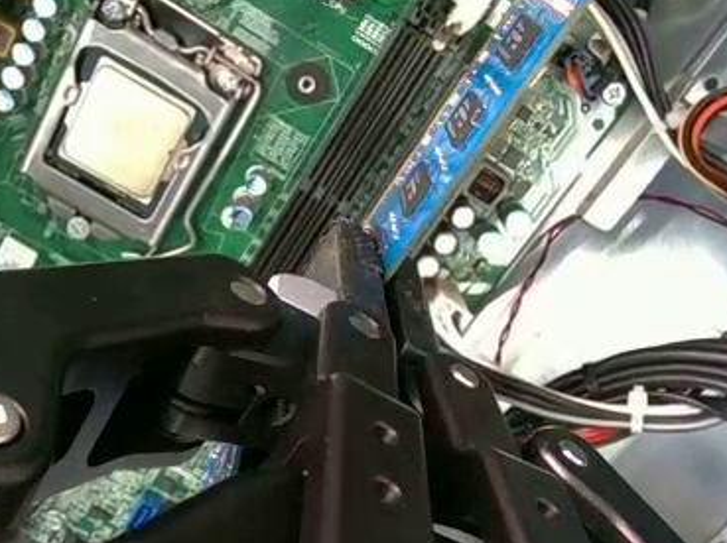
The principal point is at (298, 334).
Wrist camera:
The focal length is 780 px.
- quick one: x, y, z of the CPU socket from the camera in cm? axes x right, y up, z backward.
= (-4.0, 6.6, -21.8)
